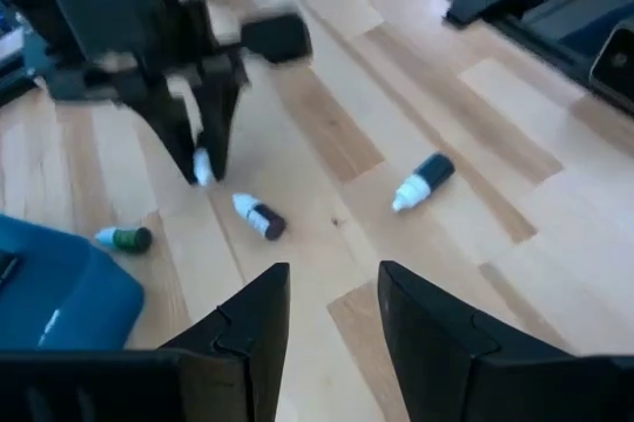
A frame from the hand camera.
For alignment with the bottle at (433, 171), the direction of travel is right.
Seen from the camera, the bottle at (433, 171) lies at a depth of 24.7 centimetres.
